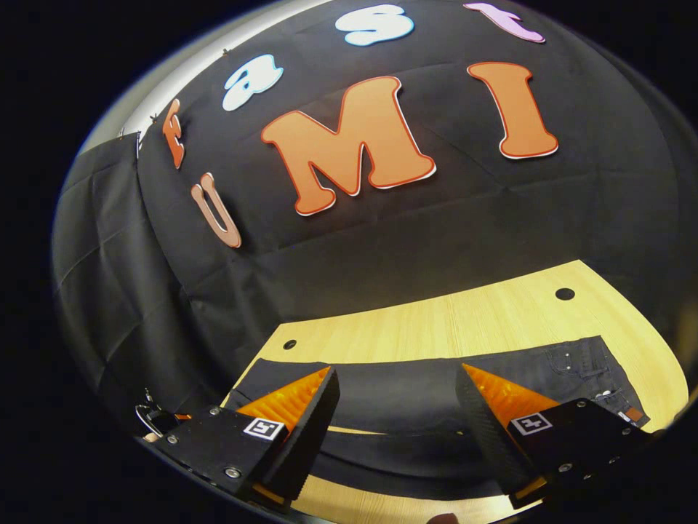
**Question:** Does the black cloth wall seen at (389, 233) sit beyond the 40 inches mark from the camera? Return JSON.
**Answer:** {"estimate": false}

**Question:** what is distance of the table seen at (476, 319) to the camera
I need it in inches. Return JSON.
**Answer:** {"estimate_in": 19.8}

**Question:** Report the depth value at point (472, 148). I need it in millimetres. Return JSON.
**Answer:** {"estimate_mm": 397}

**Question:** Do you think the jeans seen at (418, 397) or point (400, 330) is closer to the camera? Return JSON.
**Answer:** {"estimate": "jeans seen at (418, 397)"}

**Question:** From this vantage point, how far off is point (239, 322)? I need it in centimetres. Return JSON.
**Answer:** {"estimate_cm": 81.7}

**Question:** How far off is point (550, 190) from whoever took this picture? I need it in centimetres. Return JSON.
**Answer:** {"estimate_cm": 38.8}

